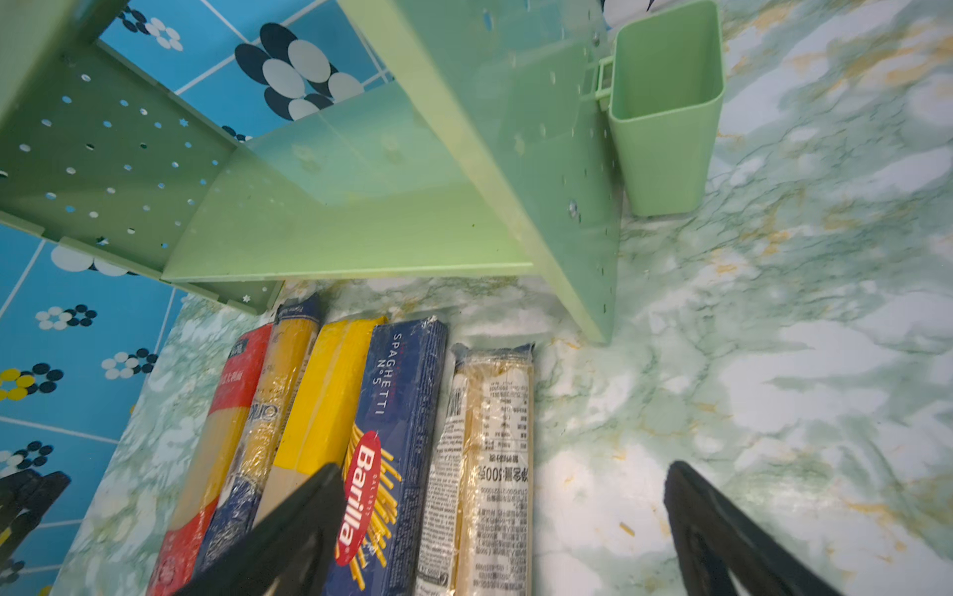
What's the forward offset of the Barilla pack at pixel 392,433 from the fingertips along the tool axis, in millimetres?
Still 130 mm.

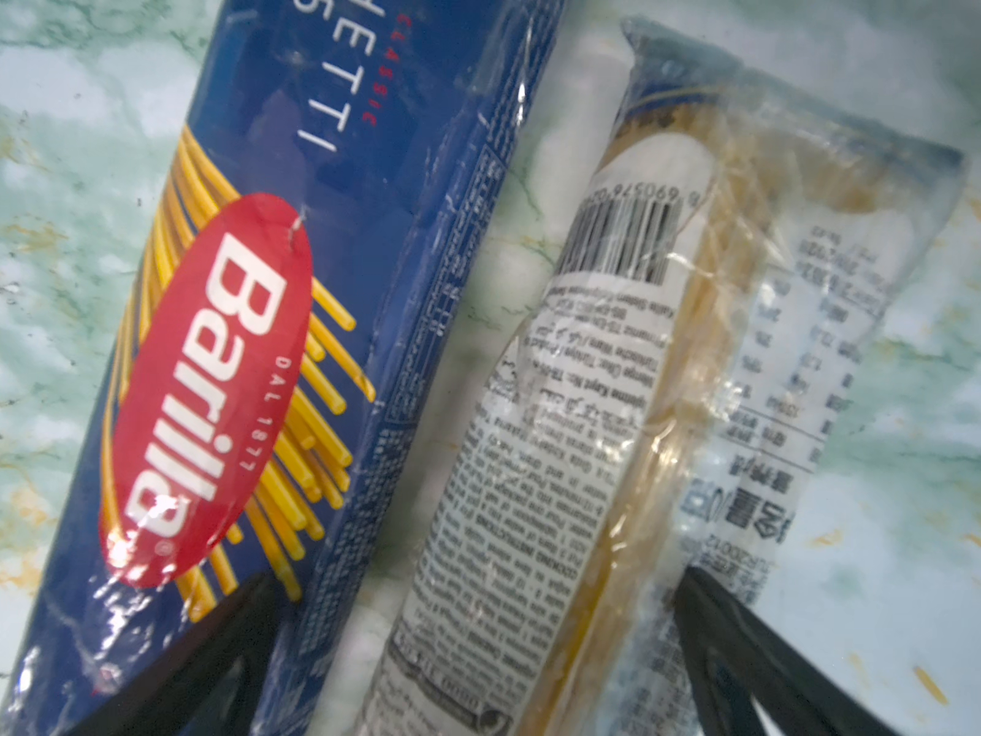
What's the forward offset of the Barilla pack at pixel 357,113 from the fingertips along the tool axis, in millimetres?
Still 40 mm.

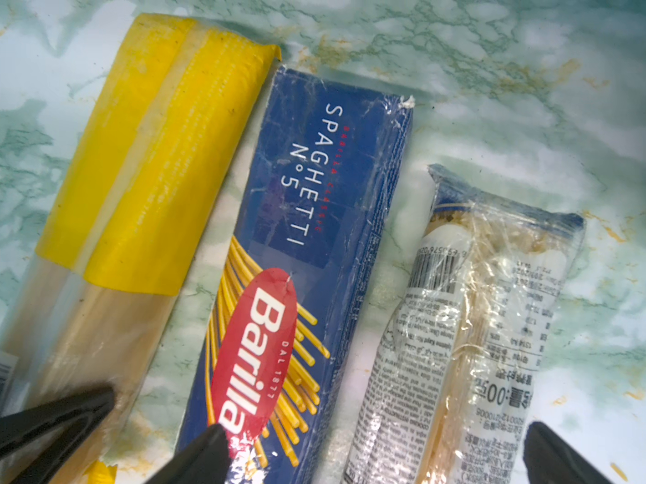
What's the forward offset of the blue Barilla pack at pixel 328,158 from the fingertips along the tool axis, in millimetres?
Still 95 mm.

